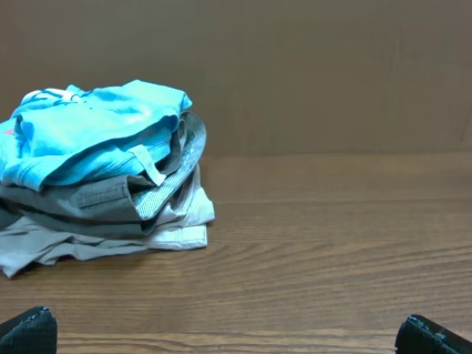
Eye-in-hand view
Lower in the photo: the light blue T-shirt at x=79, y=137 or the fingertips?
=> the fingertips
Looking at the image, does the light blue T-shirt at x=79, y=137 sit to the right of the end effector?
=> no
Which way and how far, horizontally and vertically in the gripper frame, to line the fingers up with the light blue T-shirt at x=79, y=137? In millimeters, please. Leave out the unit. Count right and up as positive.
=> -142, -24
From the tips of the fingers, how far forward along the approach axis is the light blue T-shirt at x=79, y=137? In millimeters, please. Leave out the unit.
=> 261
